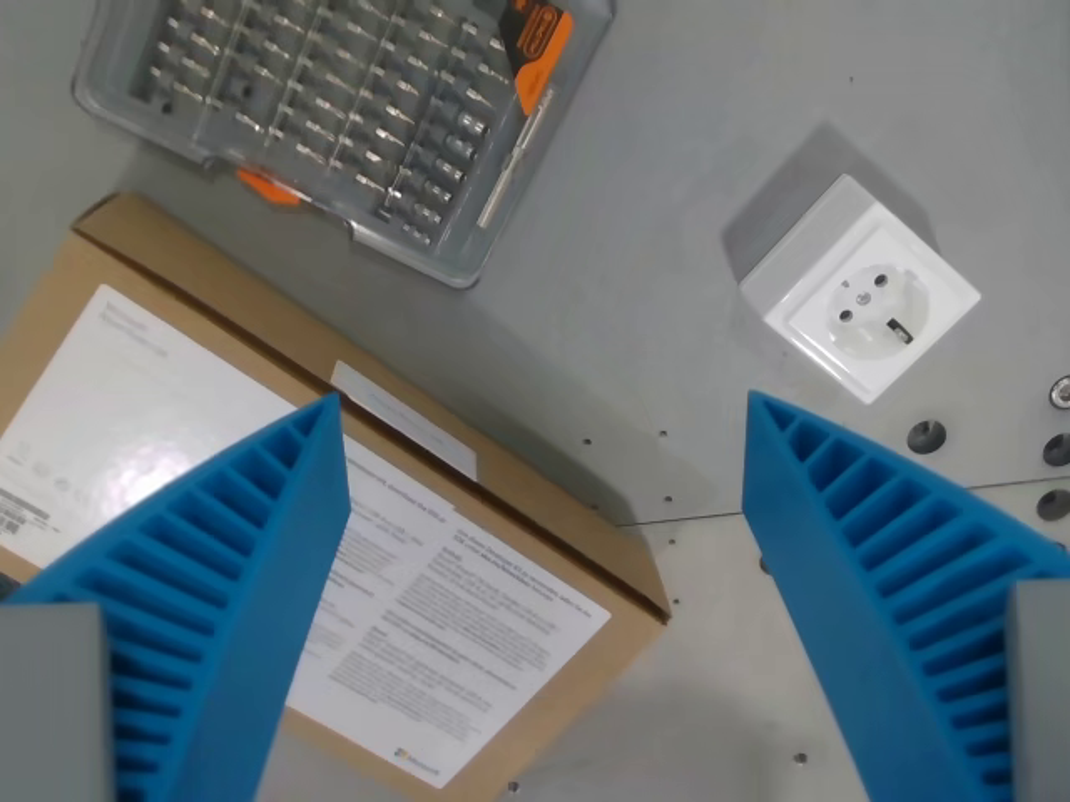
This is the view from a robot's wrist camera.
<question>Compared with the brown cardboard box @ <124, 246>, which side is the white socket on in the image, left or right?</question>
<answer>right</answer>
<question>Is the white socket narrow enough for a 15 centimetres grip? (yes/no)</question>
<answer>yes</answer>
